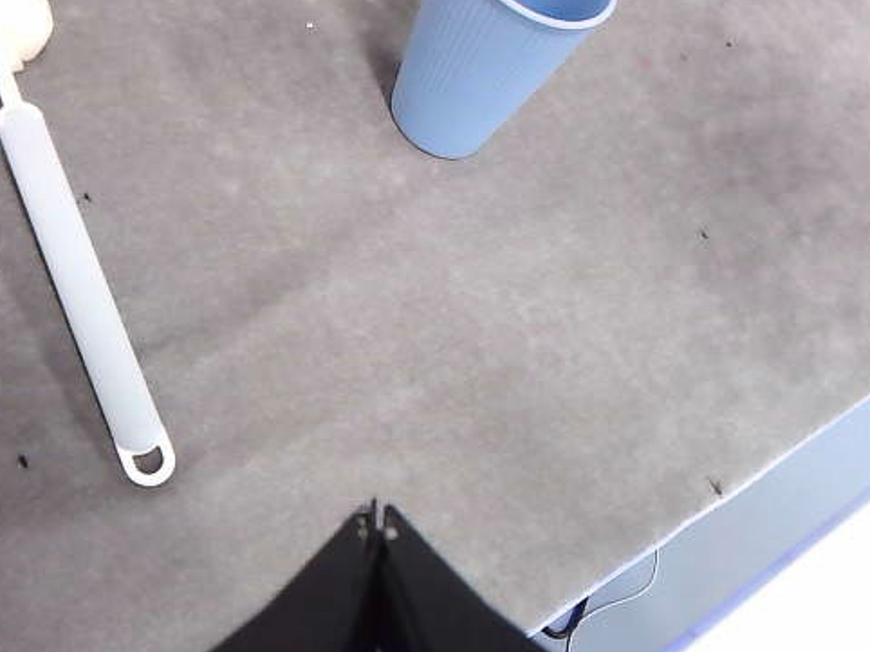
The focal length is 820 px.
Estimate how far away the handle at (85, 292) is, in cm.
33.4
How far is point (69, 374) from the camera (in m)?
0.32
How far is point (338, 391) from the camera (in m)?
0.36
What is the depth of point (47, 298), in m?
0.33
